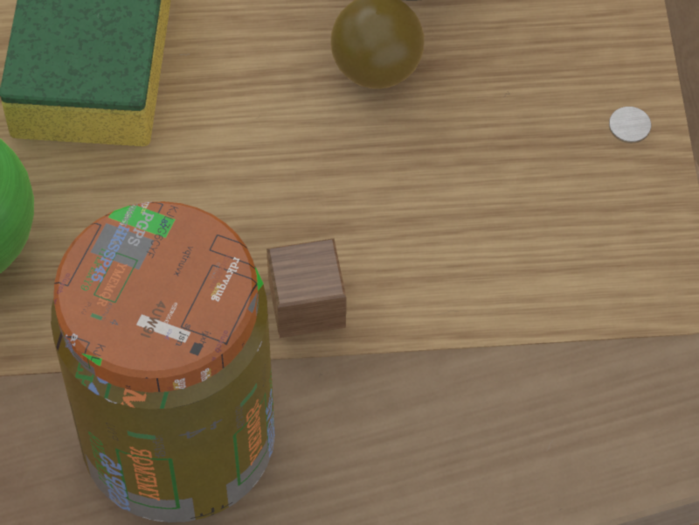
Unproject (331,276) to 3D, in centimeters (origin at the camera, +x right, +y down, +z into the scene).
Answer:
(-0.8, 0.6, 86.7)

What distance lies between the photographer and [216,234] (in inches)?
29.95

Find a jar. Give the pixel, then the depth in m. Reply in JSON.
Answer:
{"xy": [166, 360], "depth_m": 0.734}

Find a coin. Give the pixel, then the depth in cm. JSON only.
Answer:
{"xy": [630, 124], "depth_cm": 94.0}

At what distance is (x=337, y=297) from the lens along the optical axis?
86.3 cm

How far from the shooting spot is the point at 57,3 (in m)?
0.932

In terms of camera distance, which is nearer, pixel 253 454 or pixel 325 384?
pixel 253 454

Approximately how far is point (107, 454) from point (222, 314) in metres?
0.090

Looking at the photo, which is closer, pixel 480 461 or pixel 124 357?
pixel 124 357

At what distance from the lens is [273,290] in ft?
2.847

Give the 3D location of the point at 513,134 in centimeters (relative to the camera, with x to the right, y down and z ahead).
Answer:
(7.5, -5.8, 93.9)

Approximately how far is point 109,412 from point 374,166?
0.728ft

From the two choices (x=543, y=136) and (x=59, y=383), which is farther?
(x=543, y=136)

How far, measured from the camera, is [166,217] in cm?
76.4

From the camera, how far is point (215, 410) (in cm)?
76.2

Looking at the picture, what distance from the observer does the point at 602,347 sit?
0.885 metres

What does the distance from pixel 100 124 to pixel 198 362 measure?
21.7 cm

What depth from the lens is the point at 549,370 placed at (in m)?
0.879

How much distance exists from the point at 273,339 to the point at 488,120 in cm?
14.9
